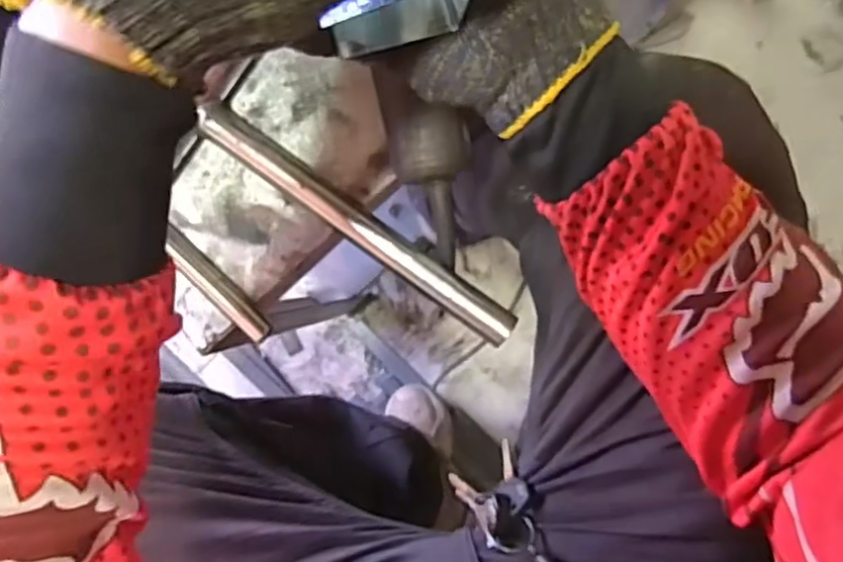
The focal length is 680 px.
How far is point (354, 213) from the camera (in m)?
0.46
